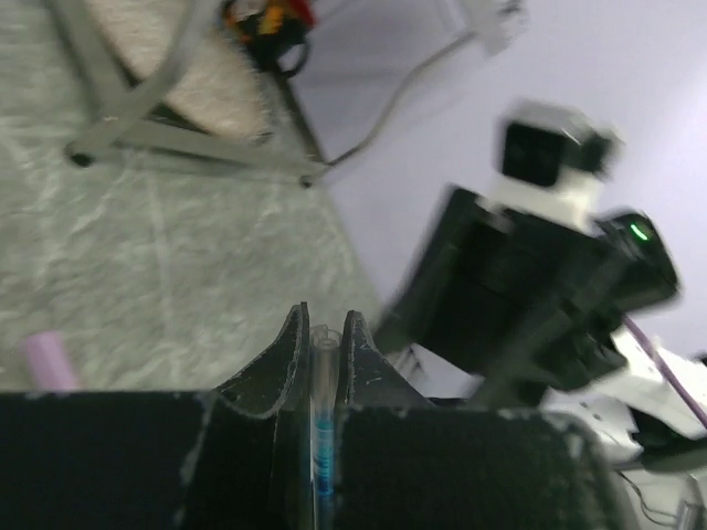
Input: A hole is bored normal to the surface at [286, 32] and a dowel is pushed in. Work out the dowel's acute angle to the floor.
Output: 1 deg.
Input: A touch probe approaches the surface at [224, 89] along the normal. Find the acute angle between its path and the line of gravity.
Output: 5 deg.
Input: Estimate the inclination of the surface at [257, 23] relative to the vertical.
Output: 3 deg.
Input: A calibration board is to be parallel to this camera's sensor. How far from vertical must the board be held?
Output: 26 deg.
